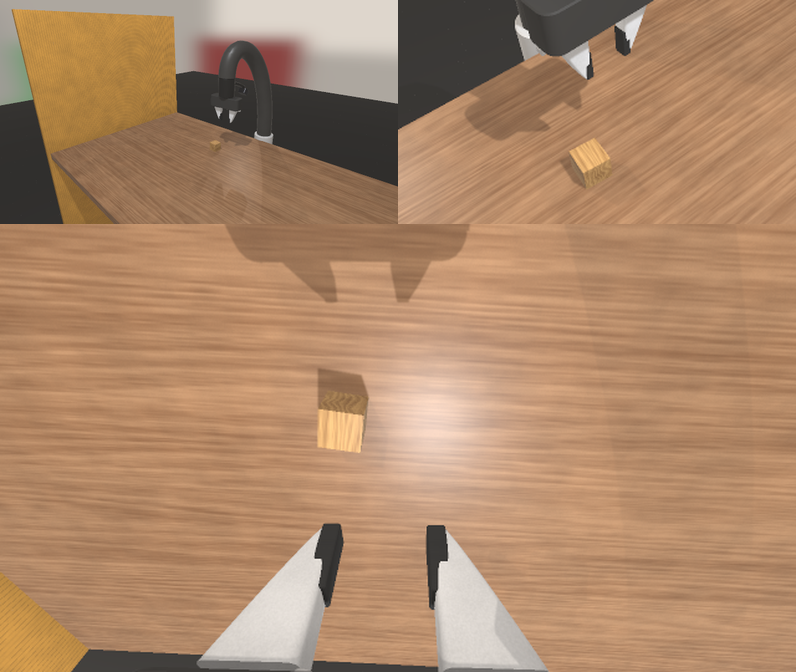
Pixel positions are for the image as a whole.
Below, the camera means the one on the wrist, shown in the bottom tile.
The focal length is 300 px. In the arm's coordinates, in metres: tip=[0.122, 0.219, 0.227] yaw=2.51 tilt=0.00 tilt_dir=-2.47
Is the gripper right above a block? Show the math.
Block: pixel (342, 421)
Spot straight below the gripper: (394, 402)
Gap right in the picture ~ -0.040 m
Gap up in the picture ~ 0.000 m
Picture right, in the arm's axes = (cos(yaw), sin(yaw)) = (cos(2.51), sin(2.51)) = (-0.807, 0.590)
Picture up, in the arm's axes = (-sin(yaw), cos(yaw)) = (-0.590, -0.807)
Move = gap right * picture right + gap up * picture up = -0.040 * (-0.807, 0.590) + 0.000 * (-0.590, -0.807) = (0.032, -0.024) m
Target = tip + move = (0.122, 0.219) + (0.032, -0.024) = (0.154, 0.195) m
Length of the move = sqrt(0.032**2 + (-0.024)**2) = 0.040 m
Lined up (within 0.02 m)? 0.040 >= 0.02, so no
